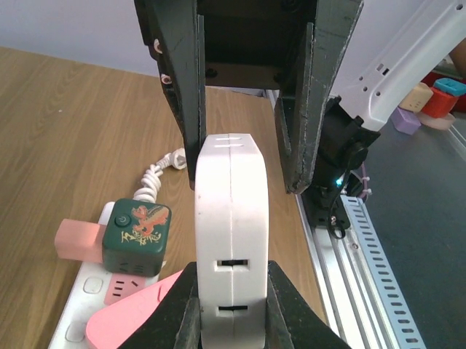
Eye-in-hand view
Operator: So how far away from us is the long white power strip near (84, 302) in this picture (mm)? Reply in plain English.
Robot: Estimated at 267 mm.
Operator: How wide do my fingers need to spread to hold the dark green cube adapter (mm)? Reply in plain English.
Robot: It's about 55 mm across.
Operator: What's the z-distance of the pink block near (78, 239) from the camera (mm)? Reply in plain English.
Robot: About 262 mm.
